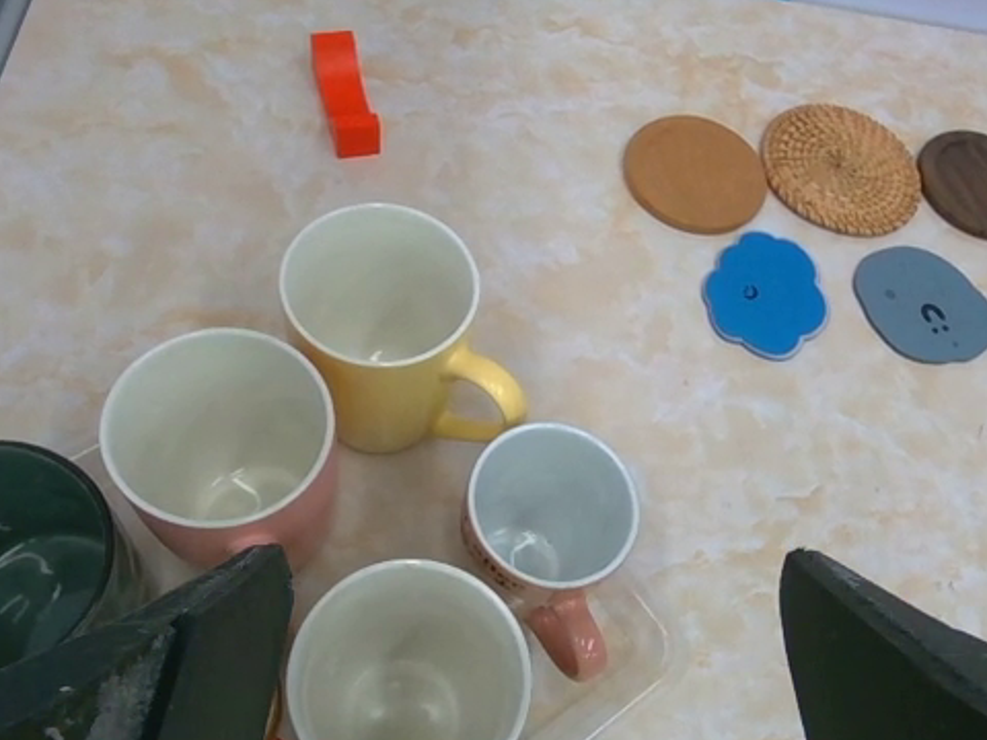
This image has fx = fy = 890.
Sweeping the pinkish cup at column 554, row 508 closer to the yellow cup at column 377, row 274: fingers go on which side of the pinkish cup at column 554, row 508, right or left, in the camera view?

Right.

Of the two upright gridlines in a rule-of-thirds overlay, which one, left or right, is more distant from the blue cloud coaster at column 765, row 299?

Left.

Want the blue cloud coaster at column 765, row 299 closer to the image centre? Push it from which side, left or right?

Right.

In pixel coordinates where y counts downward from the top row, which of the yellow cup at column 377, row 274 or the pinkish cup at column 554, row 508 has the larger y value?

The pinkish cup.

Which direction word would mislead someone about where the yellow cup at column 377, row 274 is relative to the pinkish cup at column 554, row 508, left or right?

Right.

